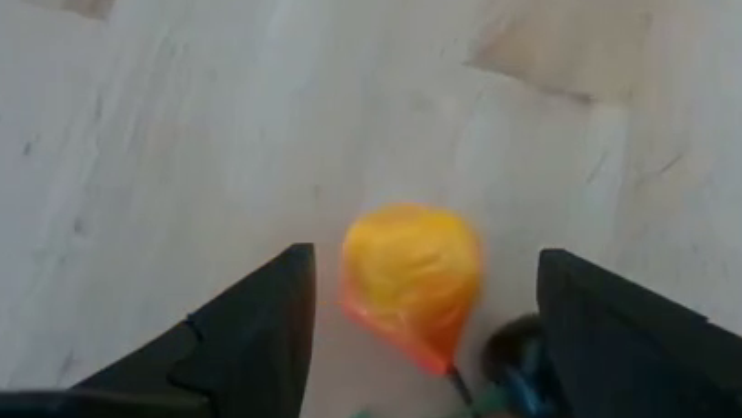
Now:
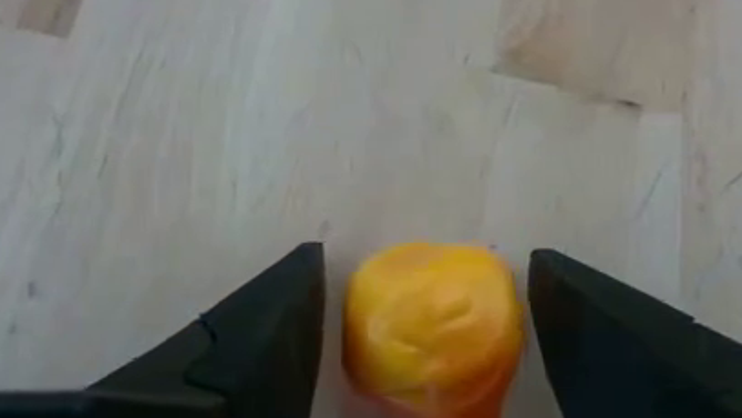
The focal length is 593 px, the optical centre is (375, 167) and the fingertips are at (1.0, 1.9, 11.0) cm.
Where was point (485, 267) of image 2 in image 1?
[453, 227]
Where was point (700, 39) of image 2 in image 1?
[653, 43]
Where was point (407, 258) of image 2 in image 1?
[390, 215]
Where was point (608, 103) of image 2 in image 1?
[566, 96]
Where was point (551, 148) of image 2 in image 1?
[514, 132]
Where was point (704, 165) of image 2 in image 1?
[643, 153]
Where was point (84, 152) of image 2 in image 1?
[120, 118]
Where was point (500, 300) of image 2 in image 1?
[464, 253]
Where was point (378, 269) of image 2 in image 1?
[368, 221]
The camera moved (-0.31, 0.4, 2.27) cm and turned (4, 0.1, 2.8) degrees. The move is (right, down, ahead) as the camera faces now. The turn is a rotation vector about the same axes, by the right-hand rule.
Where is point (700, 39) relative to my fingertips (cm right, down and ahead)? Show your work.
Same point in image 1: (653, 43)
Lens distortion: small
Corrected for the turn = (653, 43) rotated by (-4, -0.1, -2.8) degrees = (643, 73)
Shift in x = 643 − 700 = -57 px
Pixels from centre = 643 − 375 = 268 px
Depth = (focal length × move right − pixels from centre × move ahead) ÷ shift = (593 × (-0.31) − 268 × 2.27) ÷ (-57) = (-183.83 − 608.36) ÷ (-57) = -792.19 ÷ (-57) = 13.9 cm
Right of the camera = (x − centre x) × depth ÷ focal length = (700 − 375) × 13.9 ÷ 593 = 7.6 cm
Down from the camera = (y − centre y) × depth ÷ focal length = (39 − 167) × 13.9 ÷ 593 = -3.0 cm
Offset = (right, down, depth) − fingertips = (7.6, -3.0, 13.9) − (1.0, 1.9, 11.0) = (6.6, -4.9, 2.9) cm
Would the fingertips close on that exact spot? no
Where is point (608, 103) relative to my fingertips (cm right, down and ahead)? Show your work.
Same point in image 1: (566, 96)
Lens distortion: small
Corrected for the turn = (566, 96) rotated by (-4, -0.1, -2.8) degrees = (561, 129)
Shift in x = 561 − 608 = -47 px
Pixels from centre = 561 − 375 = 186 px
Depth = (focal length × move right − pixels from centre × move ahead) ÷ shift = (593 × (-0.31) − 186 × 2.27) ÷ (-47) = (-183.83 − 422.22) ÷ (-47) = -606.05 ÷ (-47) = 12.9 cm
Right of the camera = (x − centre x) × depth ÷ focal length = (608 − 375) × 12.9 ÷ 593 = 5.1 cm
Down from the camera = (y − centre y) × depth ÷ focal length = (103 − 167) × 12.9 ÷ 593 = -1.4 cm
Offset = (right, down, depth) − fingertips = (5.1, -1.4, 12.9) − (1.0, 1.9, 11.0) = (4.1, -3.3, 1.9) cm
Would the fingertips close on that exact spot? no
